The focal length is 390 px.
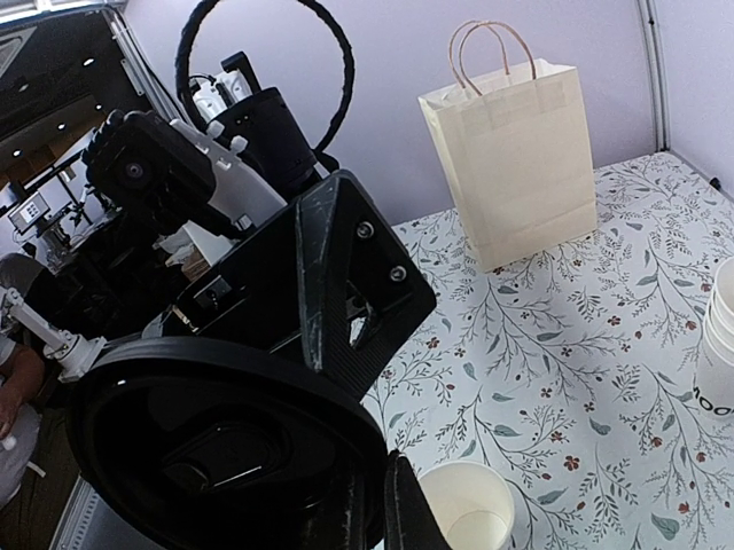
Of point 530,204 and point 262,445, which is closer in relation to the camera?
point 262,445

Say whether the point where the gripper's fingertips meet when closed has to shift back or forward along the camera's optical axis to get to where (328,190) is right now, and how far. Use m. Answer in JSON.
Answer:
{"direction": "forward", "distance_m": 0.042}

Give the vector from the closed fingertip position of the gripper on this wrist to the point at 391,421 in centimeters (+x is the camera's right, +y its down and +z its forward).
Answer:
(2.7, 13.1, 36.4)

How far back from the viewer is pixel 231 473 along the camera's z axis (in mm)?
96

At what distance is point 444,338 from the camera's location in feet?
1.744

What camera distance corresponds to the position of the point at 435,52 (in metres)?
0.650

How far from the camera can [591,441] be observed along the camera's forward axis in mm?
332

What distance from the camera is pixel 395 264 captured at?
0.148m

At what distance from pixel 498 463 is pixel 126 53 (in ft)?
3.317

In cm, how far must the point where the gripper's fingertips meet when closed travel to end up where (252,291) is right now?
9.9

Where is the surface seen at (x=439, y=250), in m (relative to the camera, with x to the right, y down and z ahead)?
(0.128, -0.039, 0.696)

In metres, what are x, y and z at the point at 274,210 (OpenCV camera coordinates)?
(-0.044, -0.029, 0.179)

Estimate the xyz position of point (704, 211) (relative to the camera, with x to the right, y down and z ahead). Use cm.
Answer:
(55.9, -10.1, 47.8)

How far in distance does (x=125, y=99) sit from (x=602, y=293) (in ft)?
3.604

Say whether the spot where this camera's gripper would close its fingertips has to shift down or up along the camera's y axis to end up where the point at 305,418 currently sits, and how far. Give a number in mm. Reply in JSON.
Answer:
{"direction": "up", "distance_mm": 23}

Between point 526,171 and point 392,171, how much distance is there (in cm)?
35.9

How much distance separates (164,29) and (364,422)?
895mm

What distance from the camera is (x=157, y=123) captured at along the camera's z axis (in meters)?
0.129

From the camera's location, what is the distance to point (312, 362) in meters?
0.094

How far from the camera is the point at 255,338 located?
0.590 ft

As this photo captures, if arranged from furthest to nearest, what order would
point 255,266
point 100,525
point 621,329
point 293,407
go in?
1. point 100,525
2. point 621,329
3. point 255,266
4. point 293,407

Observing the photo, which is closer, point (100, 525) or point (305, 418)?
point (305, 418)

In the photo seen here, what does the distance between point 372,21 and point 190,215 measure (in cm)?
64.8

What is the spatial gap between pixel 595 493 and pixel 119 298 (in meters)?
3.495

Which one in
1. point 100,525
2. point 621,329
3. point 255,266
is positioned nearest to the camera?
point 255,266

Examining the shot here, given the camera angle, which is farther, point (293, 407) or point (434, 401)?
point (434, 401)

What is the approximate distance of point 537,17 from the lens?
58.4 cm
